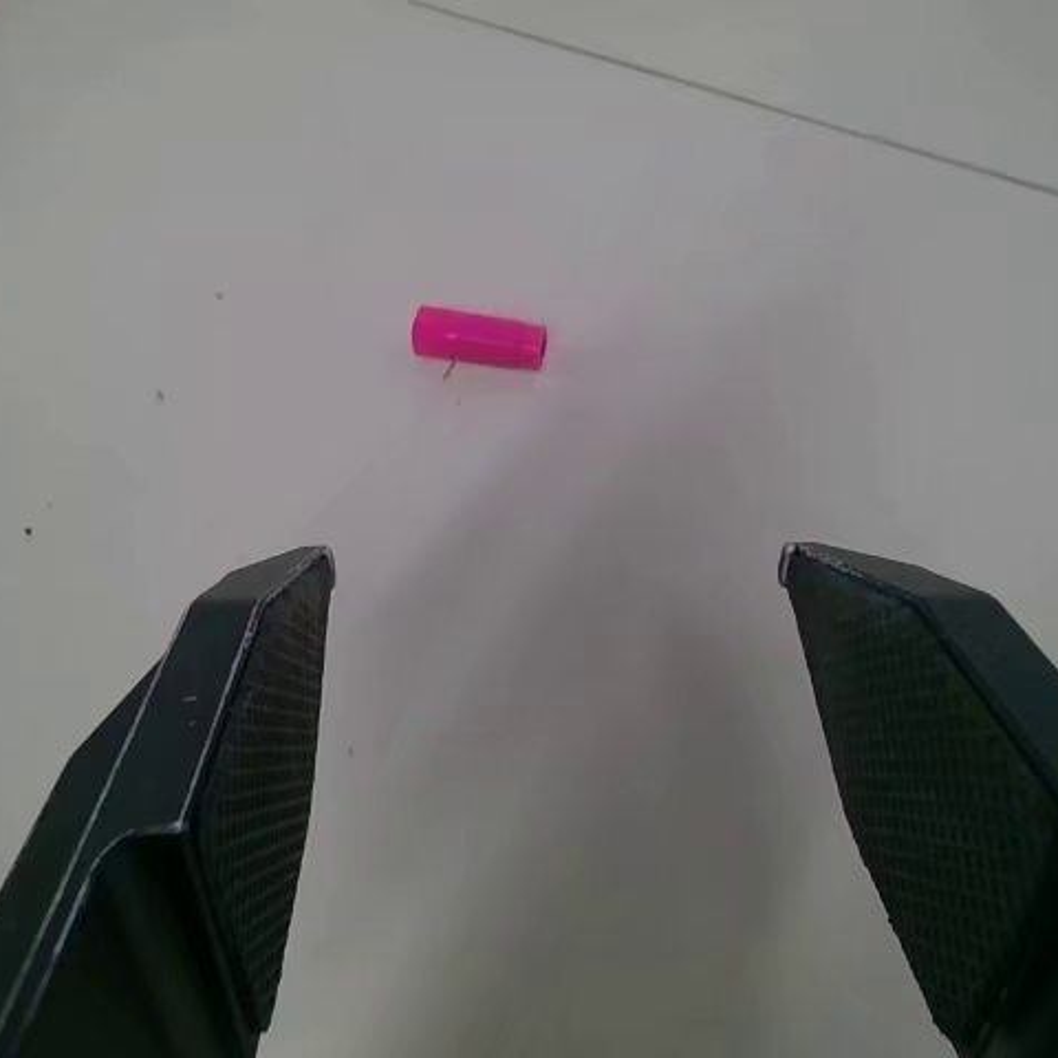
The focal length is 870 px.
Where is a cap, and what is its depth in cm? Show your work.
Location: (479, 340)
Endpoints: (412, 328), (543, 347)
Size in pixels = √((543 − 412)² + (347 − 328)²) = 132 px
True size ≈ 2.8 cm
Distance from the camera = focal length × true size / size in pixels = 870 × 2.8 / 132 = 18.5 cm
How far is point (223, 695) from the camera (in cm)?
6.6
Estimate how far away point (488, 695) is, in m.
0.142
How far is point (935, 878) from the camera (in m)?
0.070
